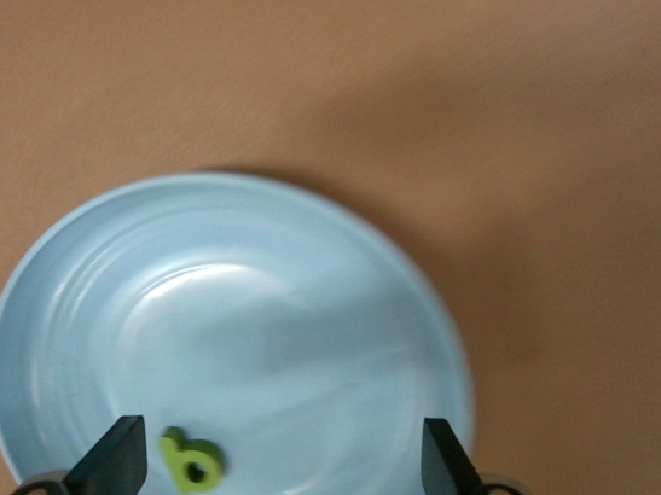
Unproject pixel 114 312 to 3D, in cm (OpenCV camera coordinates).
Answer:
(-9.5, 2.9, 20.1)

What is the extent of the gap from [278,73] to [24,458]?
0.199m

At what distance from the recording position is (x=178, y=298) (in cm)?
20.0

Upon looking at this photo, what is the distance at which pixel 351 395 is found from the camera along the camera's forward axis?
204 millimetres

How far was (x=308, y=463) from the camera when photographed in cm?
21.1

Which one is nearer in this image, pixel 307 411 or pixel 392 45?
pixel 392 45

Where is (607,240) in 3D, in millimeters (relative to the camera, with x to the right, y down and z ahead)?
(110, -2, 190)

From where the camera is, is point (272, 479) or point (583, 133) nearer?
point (583, 133)

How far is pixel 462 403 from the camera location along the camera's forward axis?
0.177 m

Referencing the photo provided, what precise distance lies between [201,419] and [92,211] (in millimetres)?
105

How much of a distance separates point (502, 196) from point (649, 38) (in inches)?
2.89

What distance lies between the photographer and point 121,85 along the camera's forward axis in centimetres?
18.7

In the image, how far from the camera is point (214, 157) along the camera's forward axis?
0.191 metres

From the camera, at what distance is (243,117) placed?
0.614ft

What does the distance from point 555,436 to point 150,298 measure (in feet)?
0.621

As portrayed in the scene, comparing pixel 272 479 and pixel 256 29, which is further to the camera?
pixel 272 479

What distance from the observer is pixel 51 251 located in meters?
0.178

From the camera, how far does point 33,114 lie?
0.627ft

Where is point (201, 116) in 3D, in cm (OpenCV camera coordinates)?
(-5.2, -5.2, 18.8)

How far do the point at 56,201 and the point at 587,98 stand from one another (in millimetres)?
218

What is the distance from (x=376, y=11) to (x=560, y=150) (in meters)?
0.087
